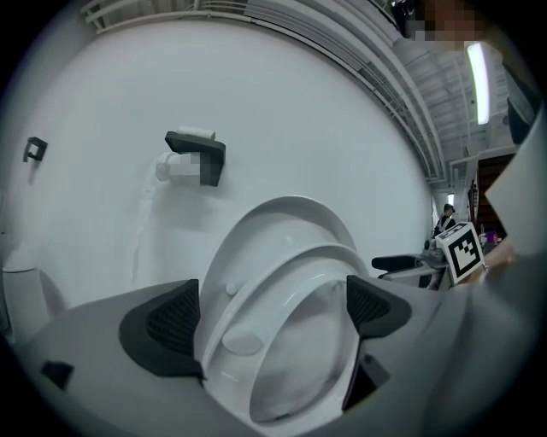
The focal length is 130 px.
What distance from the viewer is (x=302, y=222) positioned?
0.831 ft

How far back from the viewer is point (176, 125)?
0.32 meters

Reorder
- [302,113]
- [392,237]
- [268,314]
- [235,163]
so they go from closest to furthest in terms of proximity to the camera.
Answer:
[268,314] → [235,163] → [302,113] → [392,237]

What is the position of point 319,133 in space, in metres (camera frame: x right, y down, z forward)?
(0.213, -0.409, 0.535)

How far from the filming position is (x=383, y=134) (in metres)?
0.88

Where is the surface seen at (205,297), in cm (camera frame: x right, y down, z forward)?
(-8.6, 9.9, 13.6)

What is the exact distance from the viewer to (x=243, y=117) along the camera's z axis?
0.40 m

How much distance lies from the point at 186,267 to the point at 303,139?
0.64m

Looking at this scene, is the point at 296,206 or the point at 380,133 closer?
the point at 296,206

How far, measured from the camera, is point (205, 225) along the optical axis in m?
0.35

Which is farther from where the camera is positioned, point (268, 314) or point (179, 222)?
point (179, 222)

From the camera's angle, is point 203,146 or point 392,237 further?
point 392,237

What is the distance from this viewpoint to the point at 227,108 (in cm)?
38.1

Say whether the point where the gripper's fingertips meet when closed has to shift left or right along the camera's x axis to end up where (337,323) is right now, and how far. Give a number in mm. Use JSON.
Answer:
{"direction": "right", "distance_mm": 143}

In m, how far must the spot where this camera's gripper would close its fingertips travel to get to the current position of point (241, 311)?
0.06

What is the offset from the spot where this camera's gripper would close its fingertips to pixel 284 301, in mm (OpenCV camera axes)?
(3, 38, 18)

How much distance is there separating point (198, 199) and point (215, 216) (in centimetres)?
7.2

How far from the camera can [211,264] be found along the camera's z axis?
0.454ft

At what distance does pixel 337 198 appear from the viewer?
1.801ft

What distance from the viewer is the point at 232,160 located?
38.6 centimetres

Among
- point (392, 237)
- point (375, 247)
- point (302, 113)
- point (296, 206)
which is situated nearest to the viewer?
point (296, 206)

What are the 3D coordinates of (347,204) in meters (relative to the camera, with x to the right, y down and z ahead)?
(0.352, -0.070, 0.574)

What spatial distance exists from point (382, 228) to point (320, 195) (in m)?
0.58

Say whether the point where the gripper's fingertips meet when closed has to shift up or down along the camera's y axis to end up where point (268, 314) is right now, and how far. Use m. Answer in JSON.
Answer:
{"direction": "down", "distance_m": 0.048}

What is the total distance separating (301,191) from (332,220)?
234mm

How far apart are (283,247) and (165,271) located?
1.180ft

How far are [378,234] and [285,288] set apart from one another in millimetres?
842
